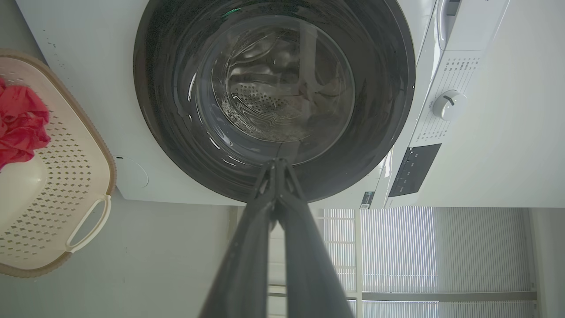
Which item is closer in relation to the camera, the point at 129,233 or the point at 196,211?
the point at 129,233

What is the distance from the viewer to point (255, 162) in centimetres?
52.3

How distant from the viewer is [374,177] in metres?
0.520

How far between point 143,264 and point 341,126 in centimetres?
82.6

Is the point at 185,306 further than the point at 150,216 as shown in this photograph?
Yes

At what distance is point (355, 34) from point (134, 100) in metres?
0.442

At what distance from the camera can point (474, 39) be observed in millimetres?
355

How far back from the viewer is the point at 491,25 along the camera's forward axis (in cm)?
34.5

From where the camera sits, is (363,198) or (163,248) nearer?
(363,198)

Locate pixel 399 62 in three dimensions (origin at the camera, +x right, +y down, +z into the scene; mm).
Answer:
(190, -144, 344)

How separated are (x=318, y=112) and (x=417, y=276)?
2.054 m

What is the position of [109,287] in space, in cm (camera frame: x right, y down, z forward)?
(-50.3, 39.6, 60.6)

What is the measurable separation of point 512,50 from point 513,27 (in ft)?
0.142

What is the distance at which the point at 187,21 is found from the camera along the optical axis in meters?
0.339

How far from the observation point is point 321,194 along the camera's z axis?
1.636ft

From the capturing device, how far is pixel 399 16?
1.025ft

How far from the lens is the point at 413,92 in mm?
367

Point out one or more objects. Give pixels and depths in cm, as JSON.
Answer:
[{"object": "door", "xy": [167, 131], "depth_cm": 43.8}]
